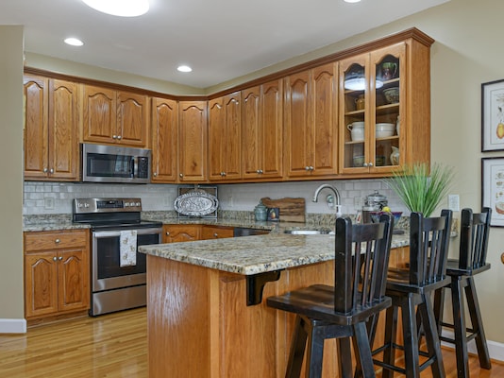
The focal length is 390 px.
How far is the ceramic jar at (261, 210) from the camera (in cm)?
432.0
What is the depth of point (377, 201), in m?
3.244
